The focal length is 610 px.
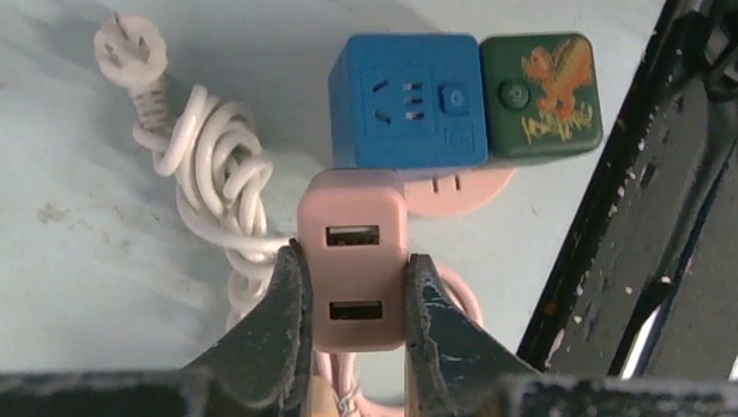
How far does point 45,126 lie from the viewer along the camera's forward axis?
314 millimetres

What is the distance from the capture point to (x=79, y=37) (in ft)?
1.041

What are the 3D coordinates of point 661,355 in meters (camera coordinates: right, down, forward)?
(0.182, 0.091, 0.374)

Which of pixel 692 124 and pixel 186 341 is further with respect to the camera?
pixel 692 124

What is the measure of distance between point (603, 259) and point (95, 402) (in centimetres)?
37.4

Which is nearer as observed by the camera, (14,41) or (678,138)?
(14,41)

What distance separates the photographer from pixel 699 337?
1.245ft

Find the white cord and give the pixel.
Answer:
(204,169)

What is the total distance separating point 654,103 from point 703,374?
0.174 metres

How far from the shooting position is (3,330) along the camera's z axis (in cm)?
30.9

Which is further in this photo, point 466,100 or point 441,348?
point 466,100

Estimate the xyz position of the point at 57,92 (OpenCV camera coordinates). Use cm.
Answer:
(-16.3, -6.1, 31.5)

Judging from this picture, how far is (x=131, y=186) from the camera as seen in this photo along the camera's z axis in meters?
0.321

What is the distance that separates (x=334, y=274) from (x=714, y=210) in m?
0.334

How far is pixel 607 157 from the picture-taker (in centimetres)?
37.8

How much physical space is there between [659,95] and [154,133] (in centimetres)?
30.6

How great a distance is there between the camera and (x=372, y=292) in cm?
14.1

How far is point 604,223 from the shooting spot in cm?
37.3
